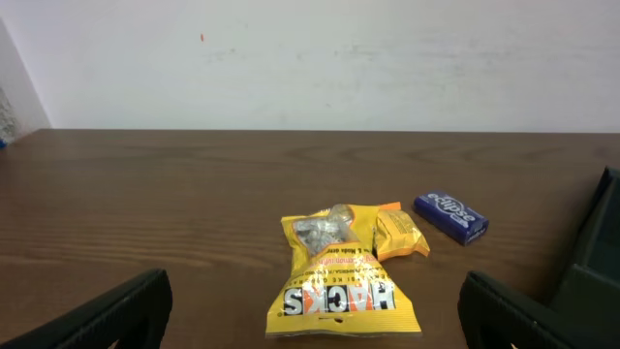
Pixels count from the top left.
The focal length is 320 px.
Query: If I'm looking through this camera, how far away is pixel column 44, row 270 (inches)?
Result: Pixel column 44, row 270 has a depth from the camera of 12.3 inches.
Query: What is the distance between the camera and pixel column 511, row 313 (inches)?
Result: The scene depth at pixel column 511, row 313 is 2.8 inches.
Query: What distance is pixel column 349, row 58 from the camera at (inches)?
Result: The z-distance from the camera to pixel column 349, row 58 is 21.6 inches.
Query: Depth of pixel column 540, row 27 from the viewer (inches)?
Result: The camera is separated from pixel column 540, row 27 by 20.3 inches.
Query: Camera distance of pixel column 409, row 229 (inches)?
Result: The camera is separated from pixel column 409, row 229 by 12.8 inches.
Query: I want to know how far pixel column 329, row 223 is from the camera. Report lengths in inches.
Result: The distance between the lens and pixel column 329, row 223 is 12.2 inches.
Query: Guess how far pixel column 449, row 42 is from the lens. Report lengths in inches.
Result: Pixel column 449, row 42 is at a depth of 20.9 inches.
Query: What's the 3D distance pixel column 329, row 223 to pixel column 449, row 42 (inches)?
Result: From pixel column 329, row 223 to pixel column 449, row 42 it is 16.2 inches.
